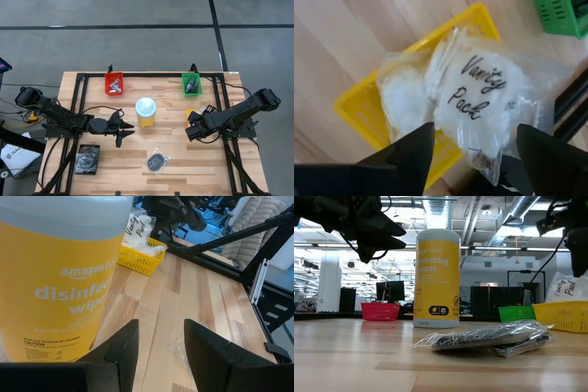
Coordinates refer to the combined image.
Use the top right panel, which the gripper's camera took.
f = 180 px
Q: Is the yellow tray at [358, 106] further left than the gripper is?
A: Yes.
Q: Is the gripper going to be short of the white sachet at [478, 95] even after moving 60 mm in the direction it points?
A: No.
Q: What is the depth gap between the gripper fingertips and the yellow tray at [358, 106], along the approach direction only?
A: 3.3 cm forward.
